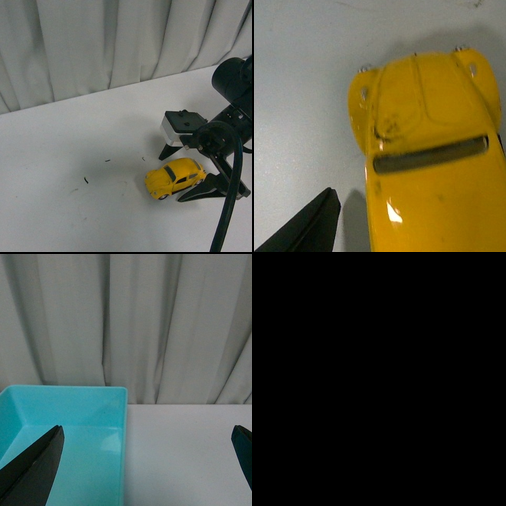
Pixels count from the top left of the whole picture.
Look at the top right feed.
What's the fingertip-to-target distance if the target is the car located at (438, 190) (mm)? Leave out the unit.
23

